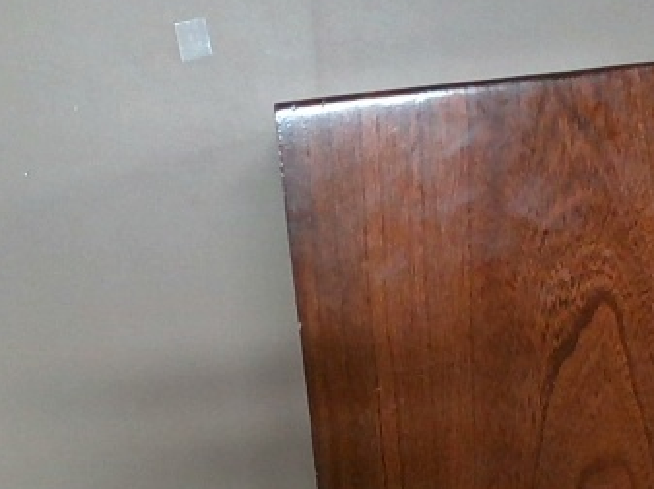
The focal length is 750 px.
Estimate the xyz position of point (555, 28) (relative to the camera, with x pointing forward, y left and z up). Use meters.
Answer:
(0.586, -0.176, 0.166)

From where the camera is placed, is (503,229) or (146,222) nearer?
(503,229)

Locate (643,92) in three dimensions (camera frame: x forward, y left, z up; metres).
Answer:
(0.384, -0.158, 0.076)

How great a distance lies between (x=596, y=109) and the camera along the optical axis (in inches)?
15.09

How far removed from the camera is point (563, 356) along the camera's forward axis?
0.39 metres

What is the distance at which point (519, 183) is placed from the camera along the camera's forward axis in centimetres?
38.4

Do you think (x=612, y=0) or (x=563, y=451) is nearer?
(x=563, y=451)

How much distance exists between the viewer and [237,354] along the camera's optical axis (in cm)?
59.6

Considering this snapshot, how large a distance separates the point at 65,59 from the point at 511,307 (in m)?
0.39

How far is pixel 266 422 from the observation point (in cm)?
60.2

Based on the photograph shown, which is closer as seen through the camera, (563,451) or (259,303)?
(563,451)

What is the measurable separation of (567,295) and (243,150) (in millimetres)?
286

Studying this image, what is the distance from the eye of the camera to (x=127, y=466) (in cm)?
59.9

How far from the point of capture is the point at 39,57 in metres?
0.57

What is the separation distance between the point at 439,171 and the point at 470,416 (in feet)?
0.42

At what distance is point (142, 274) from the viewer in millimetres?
586

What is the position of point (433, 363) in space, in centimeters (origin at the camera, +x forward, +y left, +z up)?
(39.0, -5.5, -6.2)

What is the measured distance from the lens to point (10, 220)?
577mm

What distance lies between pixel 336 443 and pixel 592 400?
0.14 meters

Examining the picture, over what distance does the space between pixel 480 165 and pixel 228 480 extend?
1.169ft

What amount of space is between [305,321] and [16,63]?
0.34 m
